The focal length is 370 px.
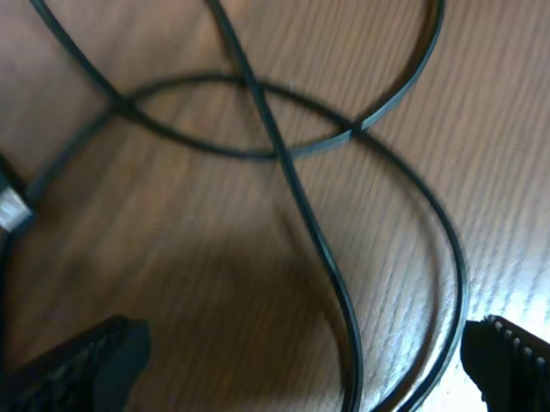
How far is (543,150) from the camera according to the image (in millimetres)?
151

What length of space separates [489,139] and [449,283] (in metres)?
0.065

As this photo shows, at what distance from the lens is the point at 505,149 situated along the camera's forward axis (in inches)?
6.00

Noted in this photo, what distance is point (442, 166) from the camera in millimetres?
154

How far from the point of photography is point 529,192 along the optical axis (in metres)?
0.149

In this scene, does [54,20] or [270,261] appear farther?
[54,20]

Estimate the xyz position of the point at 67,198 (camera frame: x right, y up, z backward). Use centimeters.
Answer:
(-8.8, 0.3, -16.6)

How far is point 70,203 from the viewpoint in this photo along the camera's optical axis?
16.5cm

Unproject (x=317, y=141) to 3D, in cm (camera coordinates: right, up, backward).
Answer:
(1.9, 2.8, -16.0)

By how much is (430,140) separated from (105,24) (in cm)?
15.6

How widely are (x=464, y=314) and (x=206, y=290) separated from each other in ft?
0.344

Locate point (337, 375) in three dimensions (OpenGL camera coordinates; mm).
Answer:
(25, -67, -145)

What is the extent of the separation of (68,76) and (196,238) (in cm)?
9.5

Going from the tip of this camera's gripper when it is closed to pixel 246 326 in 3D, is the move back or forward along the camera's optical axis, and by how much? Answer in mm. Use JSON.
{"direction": "forward", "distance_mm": 56}

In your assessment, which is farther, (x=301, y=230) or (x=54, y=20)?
(x=54, y=20)

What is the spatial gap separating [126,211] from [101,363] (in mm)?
86

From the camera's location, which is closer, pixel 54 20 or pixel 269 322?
pixel 269 322

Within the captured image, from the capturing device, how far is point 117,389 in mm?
94

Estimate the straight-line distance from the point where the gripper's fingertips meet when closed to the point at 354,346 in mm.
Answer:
58

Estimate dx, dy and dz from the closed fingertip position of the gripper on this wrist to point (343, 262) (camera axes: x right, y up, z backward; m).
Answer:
(0.020, 0.011, -0.056)

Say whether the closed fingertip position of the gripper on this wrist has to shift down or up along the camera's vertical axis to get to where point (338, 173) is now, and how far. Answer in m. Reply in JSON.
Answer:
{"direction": "up", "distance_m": 0.048}

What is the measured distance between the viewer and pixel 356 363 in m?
0.142

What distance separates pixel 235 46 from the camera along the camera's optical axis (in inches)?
6.60

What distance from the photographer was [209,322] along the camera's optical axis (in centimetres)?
15.2

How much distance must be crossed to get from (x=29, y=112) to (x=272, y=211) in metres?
0.117
